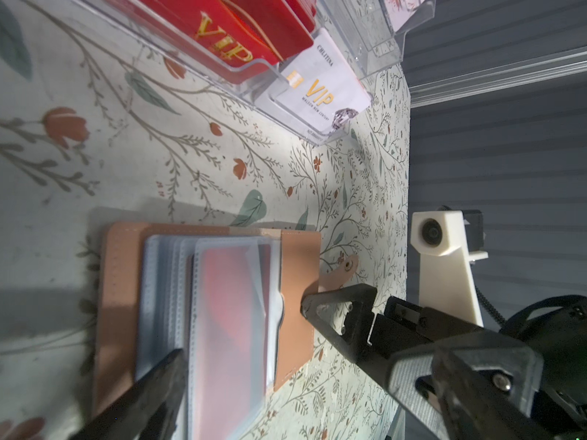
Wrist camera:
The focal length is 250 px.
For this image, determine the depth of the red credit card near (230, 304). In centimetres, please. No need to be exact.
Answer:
About 12 centimetres.
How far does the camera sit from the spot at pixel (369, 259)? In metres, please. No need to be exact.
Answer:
Looks like 0.36 metres.
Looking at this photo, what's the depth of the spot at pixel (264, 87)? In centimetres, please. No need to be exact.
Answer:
The spot at pixel (264, 87) sits about 15 centimetres away.
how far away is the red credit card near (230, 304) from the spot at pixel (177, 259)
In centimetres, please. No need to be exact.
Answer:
Around 3 centimetres, point to point.
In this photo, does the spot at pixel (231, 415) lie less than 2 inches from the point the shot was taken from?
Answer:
No.
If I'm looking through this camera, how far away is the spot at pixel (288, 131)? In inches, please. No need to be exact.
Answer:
8 inches.
